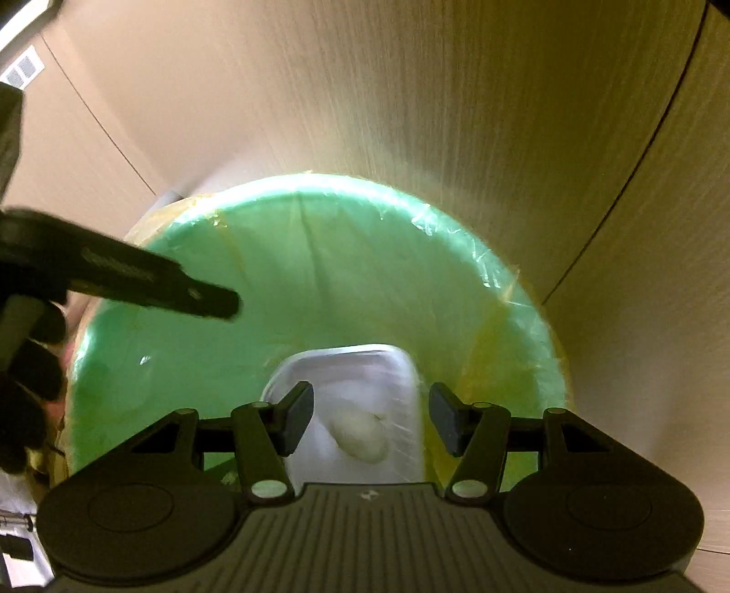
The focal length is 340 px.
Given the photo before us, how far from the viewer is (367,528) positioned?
45 millimetres

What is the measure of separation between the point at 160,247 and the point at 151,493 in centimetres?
23.2

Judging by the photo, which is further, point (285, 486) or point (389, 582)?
point (285, 486)

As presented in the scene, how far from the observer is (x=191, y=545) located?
0.118 ft

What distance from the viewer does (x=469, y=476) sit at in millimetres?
59

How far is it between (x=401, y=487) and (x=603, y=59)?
144mm

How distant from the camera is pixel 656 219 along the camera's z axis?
0.100 metres

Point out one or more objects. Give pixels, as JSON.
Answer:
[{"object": "clear plastic tray", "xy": [361, 370]}]

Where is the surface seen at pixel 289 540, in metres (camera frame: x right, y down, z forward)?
(-0.012, 0.035, 0.042)

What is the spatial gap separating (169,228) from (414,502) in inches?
9.98

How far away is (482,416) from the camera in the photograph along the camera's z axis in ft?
0.310

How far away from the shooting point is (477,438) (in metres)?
0.079

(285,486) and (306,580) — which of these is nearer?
(306,580)

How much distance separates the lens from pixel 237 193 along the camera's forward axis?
8.88 inches

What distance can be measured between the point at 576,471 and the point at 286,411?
3.26 inches

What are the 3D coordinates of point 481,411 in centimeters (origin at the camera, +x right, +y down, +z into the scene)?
(3.4, 3.2, 9.8)

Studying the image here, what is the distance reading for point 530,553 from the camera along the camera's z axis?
0.036 m
